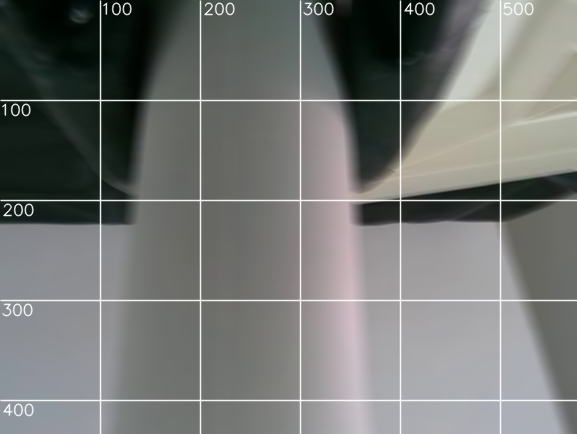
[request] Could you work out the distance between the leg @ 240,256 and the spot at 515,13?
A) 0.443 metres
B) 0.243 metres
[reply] B
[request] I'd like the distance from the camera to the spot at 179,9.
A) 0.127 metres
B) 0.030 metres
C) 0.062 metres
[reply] C
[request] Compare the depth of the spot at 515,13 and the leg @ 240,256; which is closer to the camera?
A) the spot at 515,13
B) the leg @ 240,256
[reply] B
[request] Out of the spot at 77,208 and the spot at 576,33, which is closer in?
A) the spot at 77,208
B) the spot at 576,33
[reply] B
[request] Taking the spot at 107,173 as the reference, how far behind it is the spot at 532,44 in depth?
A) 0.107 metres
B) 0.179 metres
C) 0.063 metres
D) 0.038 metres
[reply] B
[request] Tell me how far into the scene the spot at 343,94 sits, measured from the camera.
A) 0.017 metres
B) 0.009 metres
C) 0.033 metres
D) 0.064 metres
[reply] D
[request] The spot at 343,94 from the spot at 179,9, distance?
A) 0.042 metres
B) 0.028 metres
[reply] B
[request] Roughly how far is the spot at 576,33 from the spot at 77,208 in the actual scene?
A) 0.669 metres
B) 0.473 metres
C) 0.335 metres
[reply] B
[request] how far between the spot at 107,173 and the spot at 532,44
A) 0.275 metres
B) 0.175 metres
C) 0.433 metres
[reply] A
